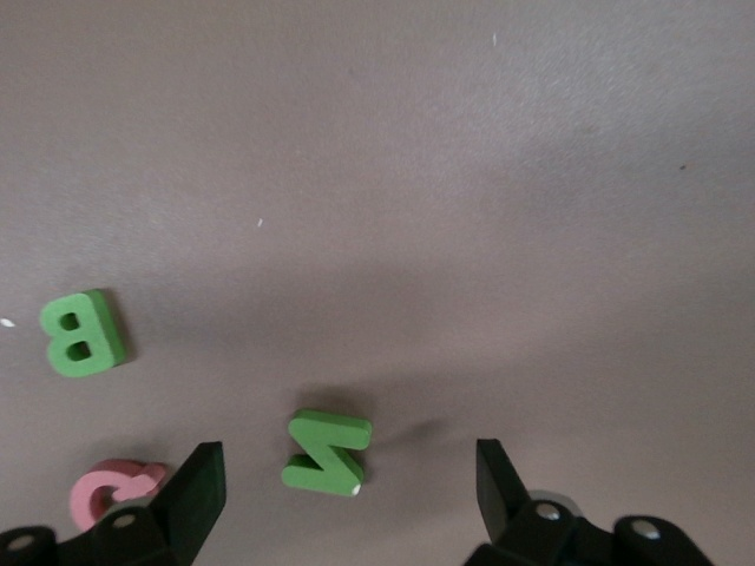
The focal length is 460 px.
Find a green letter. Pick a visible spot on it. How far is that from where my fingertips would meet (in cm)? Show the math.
Where the fingertips would meet: at (350, 451), depth ≈ 16.4 cm
Green letter: at (85, 347), depth ≈ 17.7 cm
Ahead = object depth − fingertip depth = 17.7 − 16.4 = 1.3 cm
Right of the fingertips ≈ -10.5 cm
Down from the fingertips ≈ -3.5 cm
Total distance = √(ahead² + right² + down²) = √(1.3² + (-10.5)² + (-3.5)²) = 11.1 cm
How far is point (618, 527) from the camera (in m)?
0.10
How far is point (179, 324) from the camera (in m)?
0.18
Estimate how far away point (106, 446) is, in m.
0.19
